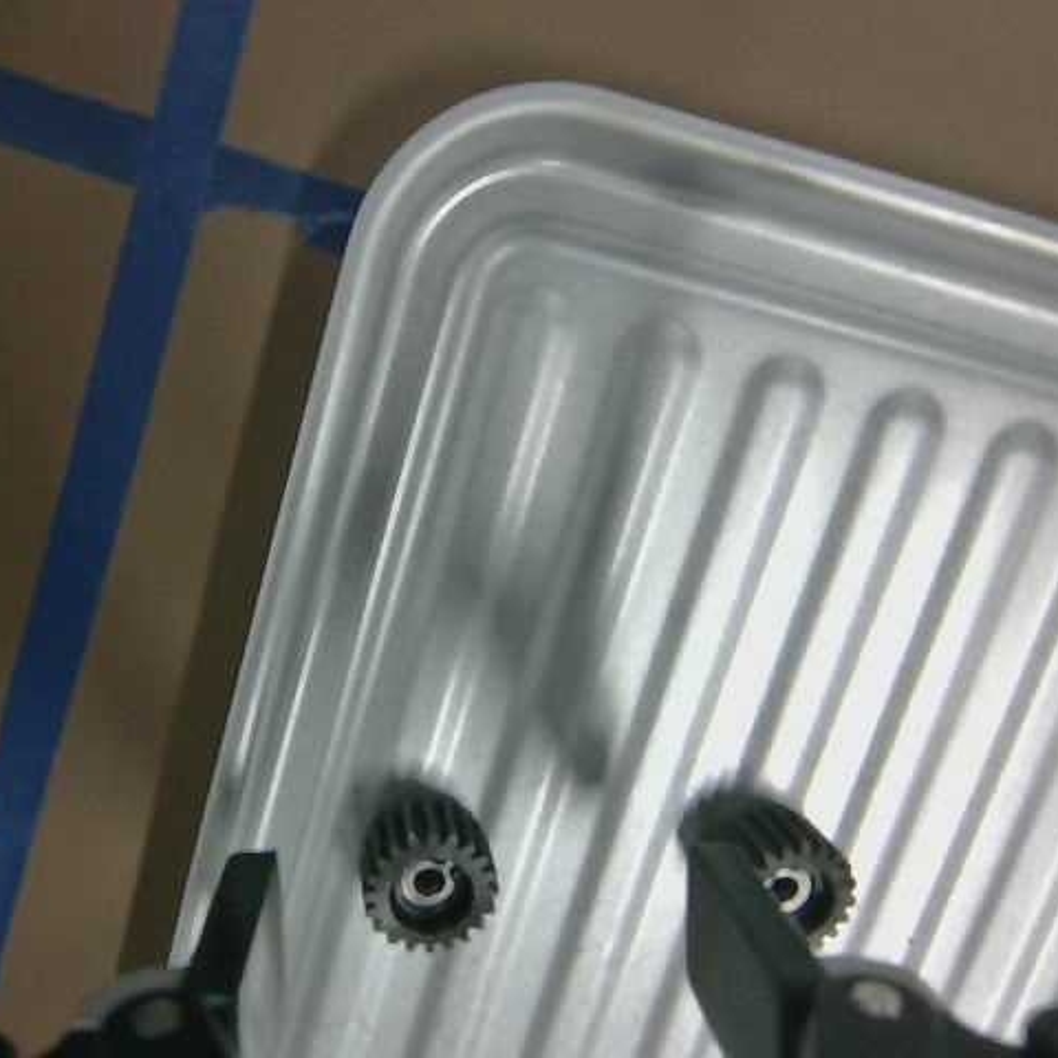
The estimated width of the small black bearing gear at [428, 865] is 2.1 centimetres.
